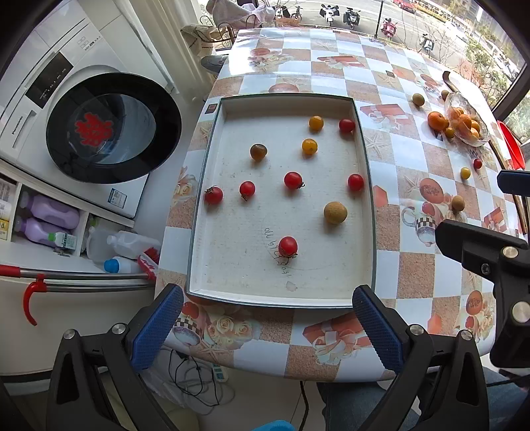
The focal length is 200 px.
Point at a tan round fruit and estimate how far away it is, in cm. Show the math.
Position in the image: (335, 212)
Endpoints: (335, 201), (335, 225)
Span in pixels = 225 - 201 = 24 px
Real span ≈ 2.7 cm
Depth = focal length × real span / span in pixels = 200 × 2.7 / 24 = 22.5 cm
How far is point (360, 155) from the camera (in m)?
0.24
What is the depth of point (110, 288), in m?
0.40
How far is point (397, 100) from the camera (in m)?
0.28
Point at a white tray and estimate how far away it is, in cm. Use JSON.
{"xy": [370, 212], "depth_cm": 21.4}
